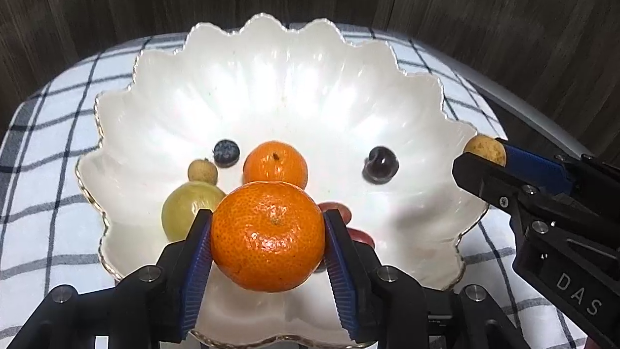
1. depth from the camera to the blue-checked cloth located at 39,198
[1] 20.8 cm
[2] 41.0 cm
[1] 20.8 cm
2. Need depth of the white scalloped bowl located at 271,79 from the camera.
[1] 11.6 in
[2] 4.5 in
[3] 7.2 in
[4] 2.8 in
[1] 11.6 in
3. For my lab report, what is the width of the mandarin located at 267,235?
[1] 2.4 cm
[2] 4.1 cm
[2] 4.1 cm
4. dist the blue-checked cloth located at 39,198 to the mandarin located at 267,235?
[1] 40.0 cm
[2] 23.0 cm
[2] 23.0 cm
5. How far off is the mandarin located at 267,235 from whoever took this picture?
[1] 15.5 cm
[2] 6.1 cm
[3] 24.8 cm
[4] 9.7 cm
[4] 9.7 cm
